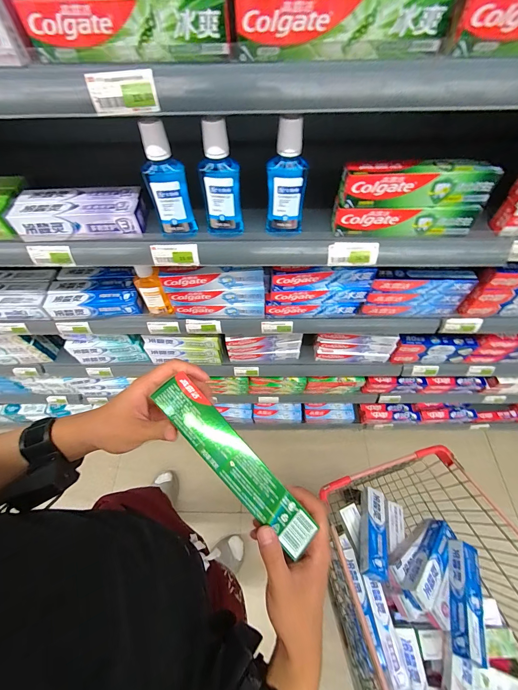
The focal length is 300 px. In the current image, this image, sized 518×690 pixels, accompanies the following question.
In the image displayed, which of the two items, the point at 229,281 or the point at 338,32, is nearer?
the point at 338,32

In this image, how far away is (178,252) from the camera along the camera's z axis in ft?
1.87

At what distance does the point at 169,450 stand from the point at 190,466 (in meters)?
0.12

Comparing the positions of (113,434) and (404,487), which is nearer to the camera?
(113,434)

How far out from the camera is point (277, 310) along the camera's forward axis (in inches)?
29.27

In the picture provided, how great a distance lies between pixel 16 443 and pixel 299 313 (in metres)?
0.59

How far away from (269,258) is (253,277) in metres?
0.10

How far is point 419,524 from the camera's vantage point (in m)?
0.89

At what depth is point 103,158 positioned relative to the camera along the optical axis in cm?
80.6

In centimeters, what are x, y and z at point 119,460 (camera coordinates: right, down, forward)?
(-64.0, 53.1, 136.9)

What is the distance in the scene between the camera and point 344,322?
0.78 meters

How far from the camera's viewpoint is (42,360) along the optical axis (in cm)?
97.9

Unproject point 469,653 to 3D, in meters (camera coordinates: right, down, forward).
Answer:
(0.440, 0.645, 0.624)

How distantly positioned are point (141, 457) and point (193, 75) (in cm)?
141.4

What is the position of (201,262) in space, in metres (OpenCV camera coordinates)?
(-0.112, -0.162, 0.586)

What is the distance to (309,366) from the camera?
0.99 metres

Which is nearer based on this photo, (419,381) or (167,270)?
(167,270)

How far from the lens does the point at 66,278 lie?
2.578 feet

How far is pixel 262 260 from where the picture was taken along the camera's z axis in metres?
0.58

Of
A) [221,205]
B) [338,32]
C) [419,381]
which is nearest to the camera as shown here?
[338,32]

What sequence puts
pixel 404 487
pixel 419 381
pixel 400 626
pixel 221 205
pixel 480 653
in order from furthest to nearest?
pixel 419 381
pixel 404 487
pixel 400 626
pixel 480 653
pixel 221 205

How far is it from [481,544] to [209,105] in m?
1.06

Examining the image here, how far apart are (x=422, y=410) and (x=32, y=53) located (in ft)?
4.75
